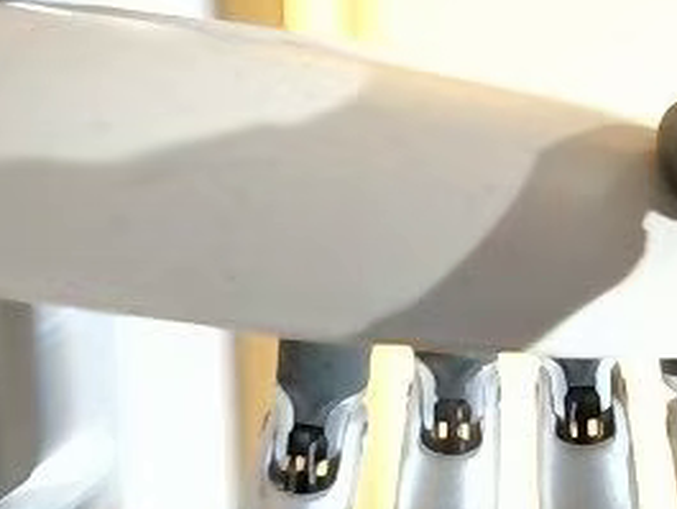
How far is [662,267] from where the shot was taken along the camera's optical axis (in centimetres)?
9.5

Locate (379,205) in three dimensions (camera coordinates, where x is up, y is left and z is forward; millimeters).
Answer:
(6, -5, 95)

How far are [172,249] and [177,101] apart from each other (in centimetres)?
1.8

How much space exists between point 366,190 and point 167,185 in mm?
22

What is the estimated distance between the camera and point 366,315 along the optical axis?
0.310 ft

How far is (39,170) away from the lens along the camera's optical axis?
0.10 metres

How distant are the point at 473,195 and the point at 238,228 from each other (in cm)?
2.8

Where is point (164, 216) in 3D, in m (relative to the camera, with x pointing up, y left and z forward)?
(0.005, 0.019, 0.096)

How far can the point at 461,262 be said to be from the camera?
94 mm

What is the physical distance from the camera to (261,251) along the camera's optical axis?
95 mm

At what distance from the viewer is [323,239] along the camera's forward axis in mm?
95

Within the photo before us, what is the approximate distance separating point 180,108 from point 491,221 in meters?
0.04

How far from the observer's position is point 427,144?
9.6cm

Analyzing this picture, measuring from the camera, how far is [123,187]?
9.6cm

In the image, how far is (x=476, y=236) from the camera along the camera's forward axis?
9.4cm

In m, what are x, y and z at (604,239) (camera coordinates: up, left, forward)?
(0.002, -0.034, 0.095)
